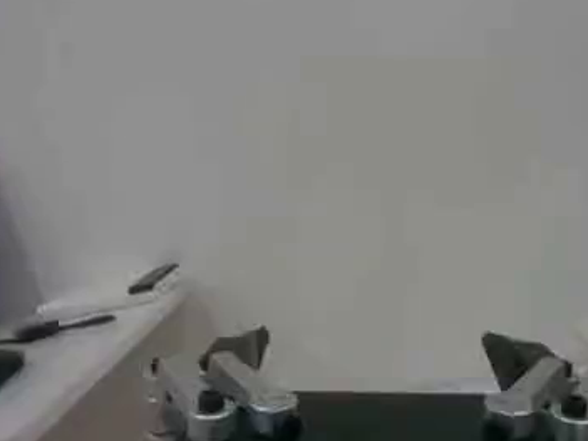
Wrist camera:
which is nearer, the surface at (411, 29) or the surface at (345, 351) The closer one is the surface at (411, 29).
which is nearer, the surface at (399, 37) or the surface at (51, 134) The closer one is the surface at (399, 37).
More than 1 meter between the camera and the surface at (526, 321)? No.
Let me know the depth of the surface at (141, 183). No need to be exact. Depth: 0.74 meters.
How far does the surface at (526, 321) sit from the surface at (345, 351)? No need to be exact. It's about 0.24 meters.
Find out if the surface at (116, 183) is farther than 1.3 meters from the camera No.
